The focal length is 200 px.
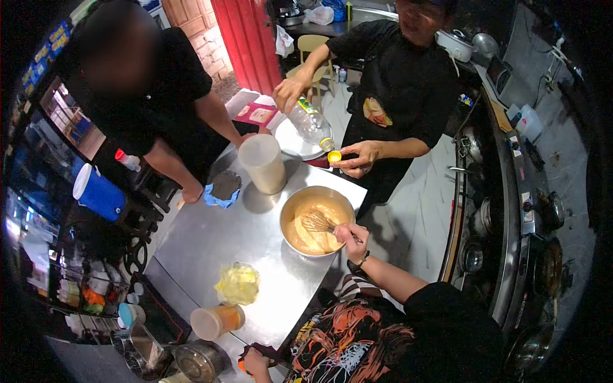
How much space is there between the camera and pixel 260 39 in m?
1.472

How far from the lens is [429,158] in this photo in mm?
1564

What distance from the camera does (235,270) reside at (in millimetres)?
565

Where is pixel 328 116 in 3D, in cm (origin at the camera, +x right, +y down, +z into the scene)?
(28.0, -73.4, 204.7)

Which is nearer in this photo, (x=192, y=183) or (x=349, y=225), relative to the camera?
(x=349, y=225)

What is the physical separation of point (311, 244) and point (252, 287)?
0.783 feet

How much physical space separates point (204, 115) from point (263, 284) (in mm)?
609

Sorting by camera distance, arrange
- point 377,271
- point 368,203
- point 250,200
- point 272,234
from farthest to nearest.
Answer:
1. point 368,203
2. point 250,200
3. point 272,234
4. point 377,271

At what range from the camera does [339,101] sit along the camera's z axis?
211.4cm

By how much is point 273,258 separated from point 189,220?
0.385 meters

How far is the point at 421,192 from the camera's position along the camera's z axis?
1428 millimetres

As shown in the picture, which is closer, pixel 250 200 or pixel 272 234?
pixel 272 234

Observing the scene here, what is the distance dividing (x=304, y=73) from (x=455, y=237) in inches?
60.62

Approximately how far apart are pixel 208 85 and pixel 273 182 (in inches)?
15.96

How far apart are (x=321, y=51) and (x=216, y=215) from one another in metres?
0.711

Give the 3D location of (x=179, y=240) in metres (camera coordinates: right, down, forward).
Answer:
(-0.504, 0.232, 0.655)

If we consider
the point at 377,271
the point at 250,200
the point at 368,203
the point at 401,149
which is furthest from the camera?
the point at 368,203

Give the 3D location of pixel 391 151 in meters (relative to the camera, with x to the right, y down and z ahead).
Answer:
(0.243, -0.089, 0.499)

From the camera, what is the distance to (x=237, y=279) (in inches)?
21.38

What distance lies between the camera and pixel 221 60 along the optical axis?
2739 millimetres

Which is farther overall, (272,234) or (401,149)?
(272,234)

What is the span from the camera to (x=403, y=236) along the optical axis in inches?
50.27

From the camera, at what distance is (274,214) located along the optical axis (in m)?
0.682
